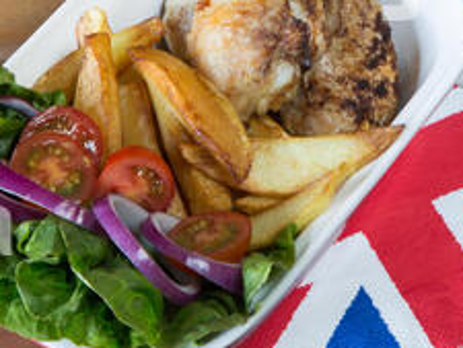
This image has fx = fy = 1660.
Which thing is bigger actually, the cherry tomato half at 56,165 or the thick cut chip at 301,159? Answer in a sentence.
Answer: my pick is the thick cut chip
